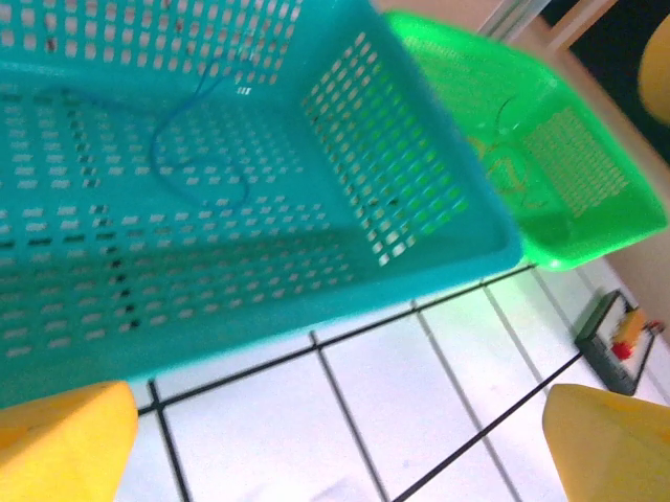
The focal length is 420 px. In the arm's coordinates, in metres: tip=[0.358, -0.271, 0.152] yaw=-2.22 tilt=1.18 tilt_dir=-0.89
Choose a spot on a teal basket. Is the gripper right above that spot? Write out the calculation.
Teal basket: pixel (231, 175)
Going straight down, the gripper lands at: (182, 485)
Offset right in the image ~ -0.010 m, after correcting for the viewing angle (in raw pixels, the point is right of the landing spot)
Offset up in the image ~ 0.196 m
Image right, in the arm's axes = (cos(yaw), sin(yaw)) = (cos(-2.22), sin(-2.22)) = (-0.605, -0.797)
Image up, in the arm's axes = (-sin(yaw), cos(yaw)) = (0.797, -0.605)
Move = offset right * image right + offset up * image up = -0.010 * (-0.605, -0.797) + 0.196 * (0.797, -0.605) = (0.162, -0.111) m
New position = tip + move = (0.358, -0.271) + (0.162, -0.111) = (0.520, -0.382) m
Length of the move = sqrt(0.162**2 + (-0.111)**2) = 0.196 m
Lined up (within 0.02 m)? 0.196 >= 0.02, so no
